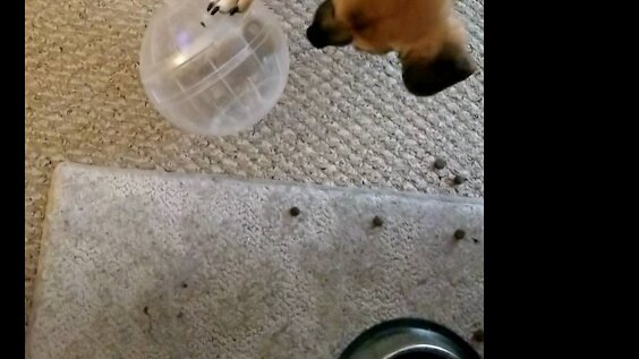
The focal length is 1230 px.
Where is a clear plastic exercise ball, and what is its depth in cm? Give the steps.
Position in the image: (213, 65)
Edge pixels: (143, 49), (288, 79)
Apparent size = sqrt((288 - 143)^2 + (79 - 49)^2) = 148 px
True size: about 18.0 cm
Depth = focal length * true size / apparent size = 1230 * 18.0 / 148 = 149.6 cm
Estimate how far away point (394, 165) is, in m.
1.628
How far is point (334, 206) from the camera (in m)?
1.590
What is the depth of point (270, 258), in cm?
156.3
